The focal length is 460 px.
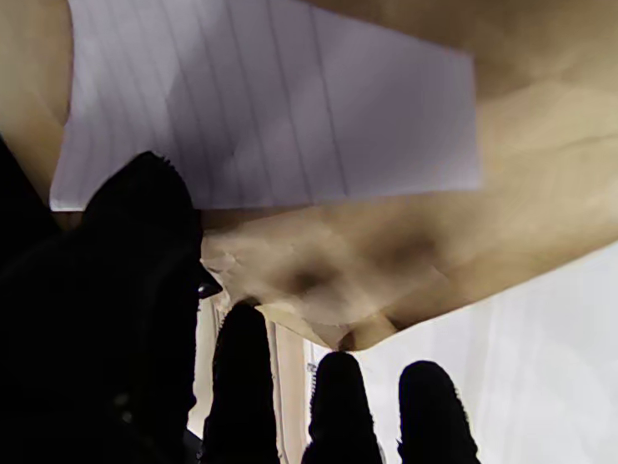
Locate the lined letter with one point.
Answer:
[263,107]

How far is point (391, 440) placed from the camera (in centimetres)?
64.1

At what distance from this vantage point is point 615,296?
426 mm

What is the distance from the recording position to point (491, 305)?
0.49 metres

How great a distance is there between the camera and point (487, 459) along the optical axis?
21.96 inches

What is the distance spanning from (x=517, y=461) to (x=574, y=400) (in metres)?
0.11

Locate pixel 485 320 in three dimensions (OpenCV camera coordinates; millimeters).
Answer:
(180, 92, 500)

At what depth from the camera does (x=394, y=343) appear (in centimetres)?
58.2

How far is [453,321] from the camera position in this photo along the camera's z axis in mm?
524

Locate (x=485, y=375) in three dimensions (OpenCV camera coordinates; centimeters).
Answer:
(18.9, 15.7, 52.3)

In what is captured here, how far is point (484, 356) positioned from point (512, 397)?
0.05m

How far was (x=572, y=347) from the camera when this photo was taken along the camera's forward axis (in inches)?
18.11

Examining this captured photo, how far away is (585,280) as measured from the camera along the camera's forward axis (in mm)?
435
